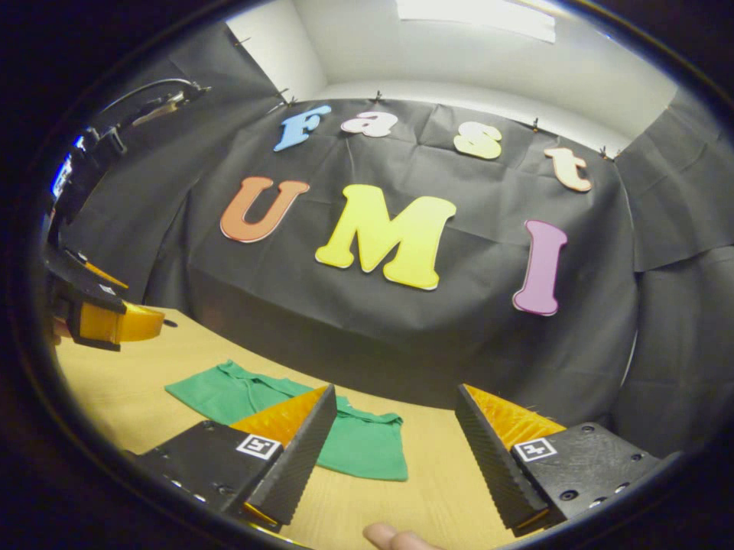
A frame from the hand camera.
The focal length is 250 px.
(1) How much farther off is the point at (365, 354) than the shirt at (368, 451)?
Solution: ~304 mm
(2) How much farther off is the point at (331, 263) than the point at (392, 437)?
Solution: ~307 mm
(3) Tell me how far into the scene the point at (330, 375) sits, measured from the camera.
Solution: ~615 mm
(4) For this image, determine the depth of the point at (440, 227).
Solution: ~667 mm
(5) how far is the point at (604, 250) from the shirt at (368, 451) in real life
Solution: ~936 mm
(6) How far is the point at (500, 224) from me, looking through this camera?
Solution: ~642 mm
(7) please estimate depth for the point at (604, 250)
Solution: ~526 mm
